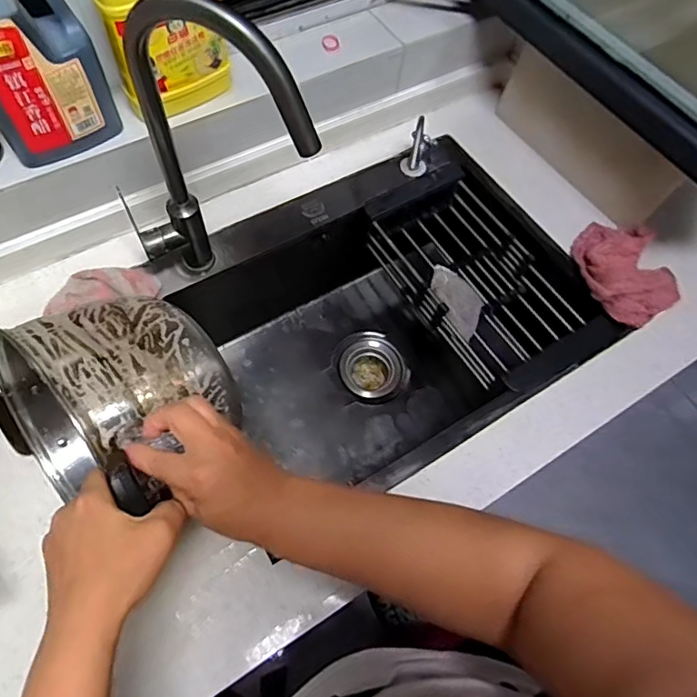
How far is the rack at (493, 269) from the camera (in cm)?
81.1
